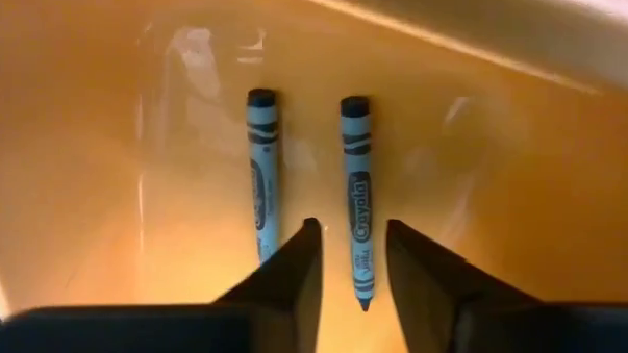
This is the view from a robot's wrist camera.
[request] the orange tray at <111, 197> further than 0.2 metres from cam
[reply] No.
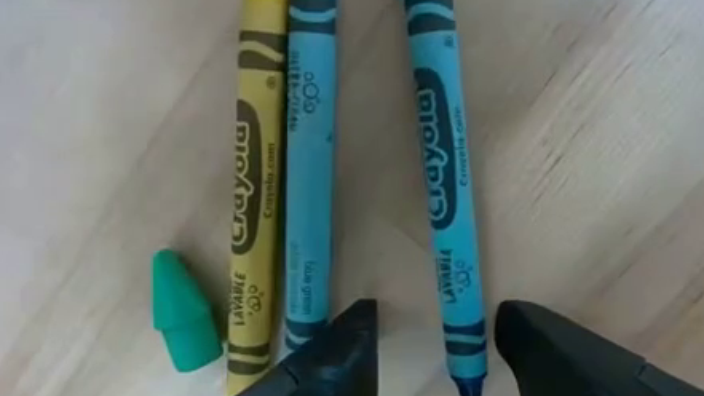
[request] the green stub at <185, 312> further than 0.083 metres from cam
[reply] Yes.
